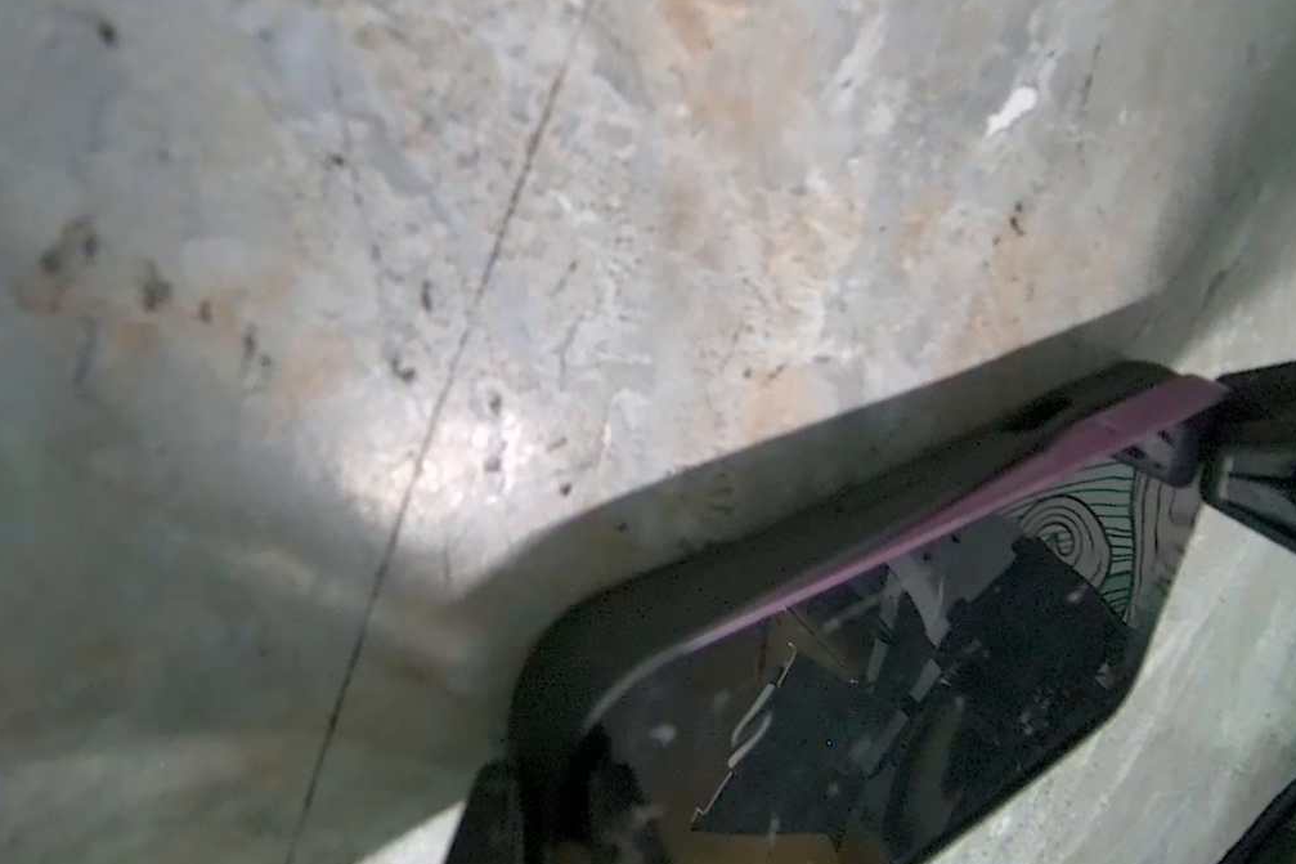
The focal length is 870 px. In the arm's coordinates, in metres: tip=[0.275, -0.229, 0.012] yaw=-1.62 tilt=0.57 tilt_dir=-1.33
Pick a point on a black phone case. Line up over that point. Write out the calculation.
Black phone case: at (565, 650)
Spot straight below the gripper: (544, 810)
Gap right in the image ~ 0.005 m
Gap up in the image ~ 0.015 m
Image right, in the arm's axes = (cos(yaw), sin(yaw)) = (cos(-1.62), sin(-1.62)) = (-0.049, -0.999)
Image up, in the arm's axes = (-sin(yaw), cos(yaw)) = (0.999, -0.049)
Move = gap right * image right + gap up * image up = 0.005 * (-0.049, -0.999) + 0.015 * (0.999, -0.049) = (0.015, -0.006) m
Target = tip + move = (0.275, -0.229) + (0.015, -0.006) = (0.290, -0.235) m
Length of the move = sqrt(0.015**2 + (-0.006)**2) = 0.016 m
Lined up before the move (within 0.02 m)? 0.016 < 0.02, so yes
